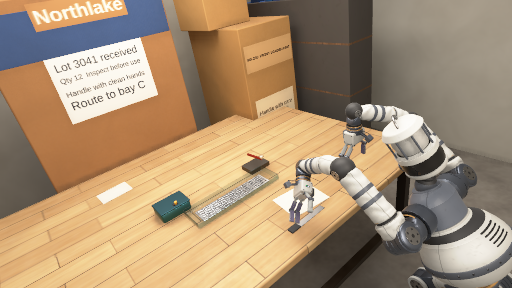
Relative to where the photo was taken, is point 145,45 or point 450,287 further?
point 145,45

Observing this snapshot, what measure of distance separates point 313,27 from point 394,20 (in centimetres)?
104.5

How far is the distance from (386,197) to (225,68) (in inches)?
66.48

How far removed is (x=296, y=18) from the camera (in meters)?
2.55

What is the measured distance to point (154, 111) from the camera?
7.450ft

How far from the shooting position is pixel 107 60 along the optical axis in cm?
198.1

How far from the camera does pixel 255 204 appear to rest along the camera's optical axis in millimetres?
1571

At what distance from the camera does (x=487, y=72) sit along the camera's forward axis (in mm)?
2567

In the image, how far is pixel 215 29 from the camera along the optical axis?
2370mm

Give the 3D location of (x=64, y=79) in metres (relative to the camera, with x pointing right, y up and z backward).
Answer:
(-1.142, 0.385, -1.862)

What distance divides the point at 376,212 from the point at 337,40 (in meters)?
1.66

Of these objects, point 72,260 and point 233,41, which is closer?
point 72,260

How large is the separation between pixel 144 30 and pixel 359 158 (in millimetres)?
1599

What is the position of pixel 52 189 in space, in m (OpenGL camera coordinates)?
(-1.957, -0.438, -3.003)

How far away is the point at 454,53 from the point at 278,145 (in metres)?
1.86

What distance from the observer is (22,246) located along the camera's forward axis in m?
1.57

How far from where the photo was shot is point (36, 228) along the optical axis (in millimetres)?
1683

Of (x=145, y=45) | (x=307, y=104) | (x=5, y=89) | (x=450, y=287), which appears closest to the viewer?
(x=450, y=287)

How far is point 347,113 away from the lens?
1.25 m

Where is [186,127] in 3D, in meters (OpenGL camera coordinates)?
(-0.550, 0.131, -2.472)

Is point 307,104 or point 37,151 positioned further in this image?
point 307,104

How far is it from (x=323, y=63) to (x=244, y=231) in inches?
64.55

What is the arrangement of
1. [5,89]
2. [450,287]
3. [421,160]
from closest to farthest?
[421,160]
[450,287]
[5,89]
